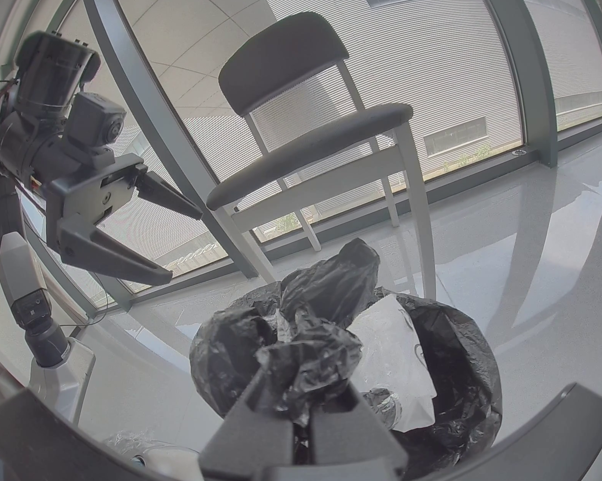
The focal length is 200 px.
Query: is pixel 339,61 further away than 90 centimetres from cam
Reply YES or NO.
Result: NO
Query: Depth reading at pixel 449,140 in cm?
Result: About 63.9 centimetres
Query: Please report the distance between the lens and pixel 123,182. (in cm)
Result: About 13.2 centimetres
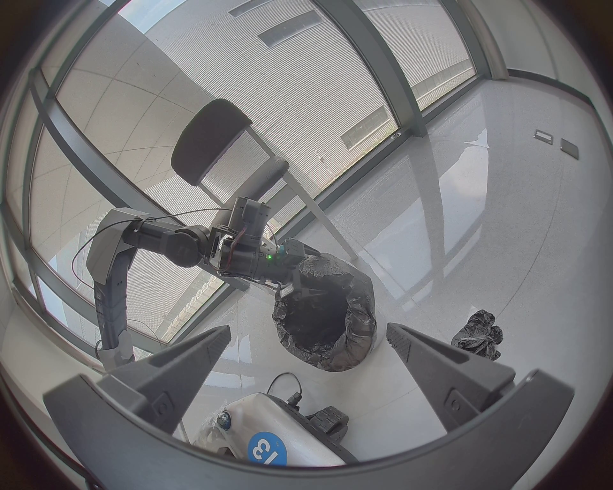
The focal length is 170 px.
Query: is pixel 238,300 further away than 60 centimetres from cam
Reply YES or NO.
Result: YES
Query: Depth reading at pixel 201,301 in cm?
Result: About 112.0 centimetres
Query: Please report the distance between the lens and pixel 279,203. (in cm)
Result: About 44.9 centimetres
